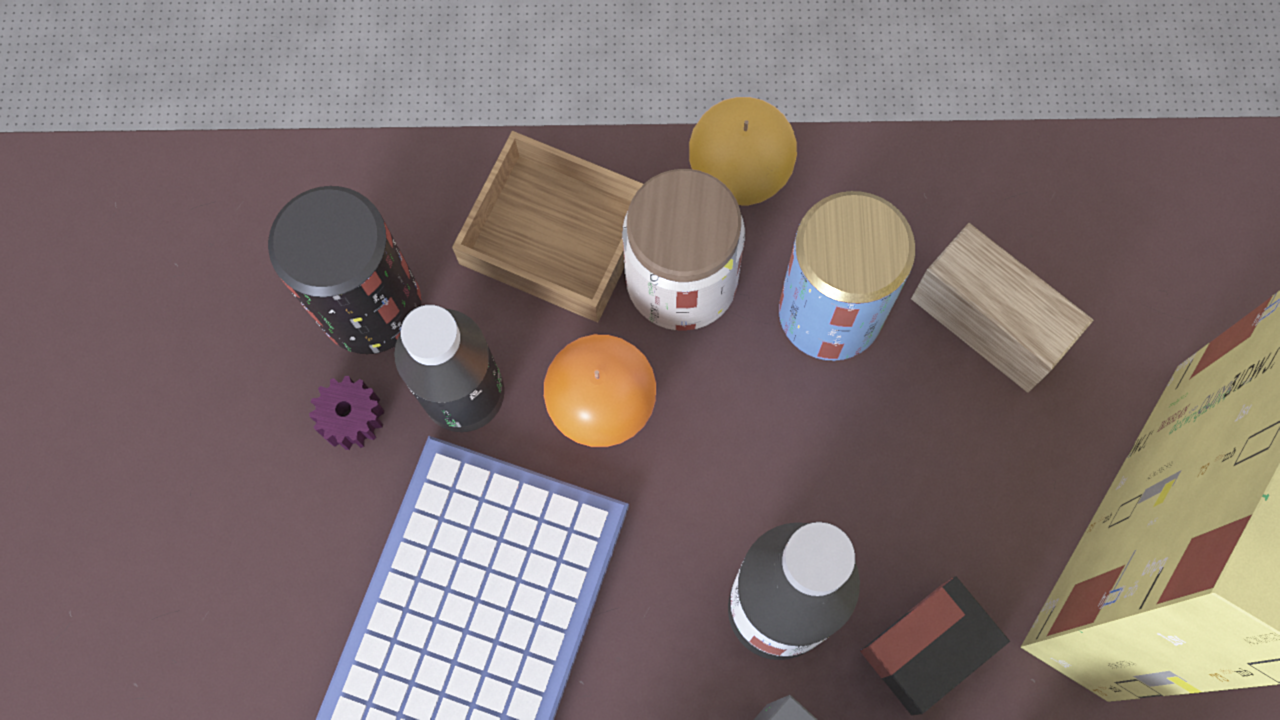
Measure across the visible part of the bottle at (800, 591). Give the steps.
True size: about 6.6 cm
Endpoints: (731, 591), (859, 591)
Size in the image = 859 - 731 = 128 px
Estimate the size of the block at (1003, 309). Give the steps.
True size: about 9.2 cm
Endpoints: (938, 257), (1061, 356)
Size in the image = sqrt((1061 - 938)^2 + (356 - 257)^2) = 158 px
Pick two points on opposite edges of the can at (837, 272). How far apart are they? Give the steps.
True size: about 6.3 cm
Endpoints: (792, 250), (894, 301)
Size in the image = sqrt((894 - 792)^2 + (301 - 250)^2) = 114 px
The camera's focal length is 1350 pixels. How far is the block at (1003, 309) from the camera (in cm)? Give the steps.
Depth = focal length * true size / size in the image = 1350 * 9.2 / 158 = 78.6 cm
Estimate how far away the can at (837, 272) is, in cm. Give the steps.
Depth = focal length * true size / size in the image = 1350 * 6.3 / 114 = 74.6 cm
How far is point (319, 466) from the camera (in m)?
0.838
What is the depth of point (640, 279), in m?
0.790
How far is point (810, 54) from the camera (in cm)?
192.6
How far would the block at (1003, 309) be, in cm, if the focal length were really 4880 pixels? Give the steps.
Depth = focal length * true size / size in the image = 4880 * 9.2 / 158 = 284.2 cm
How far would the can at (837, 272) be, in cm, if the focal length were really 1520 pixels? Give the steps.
Depth = focal length * true size / size in the image = 1520 * 6.3 / 114 = 84.0 cm
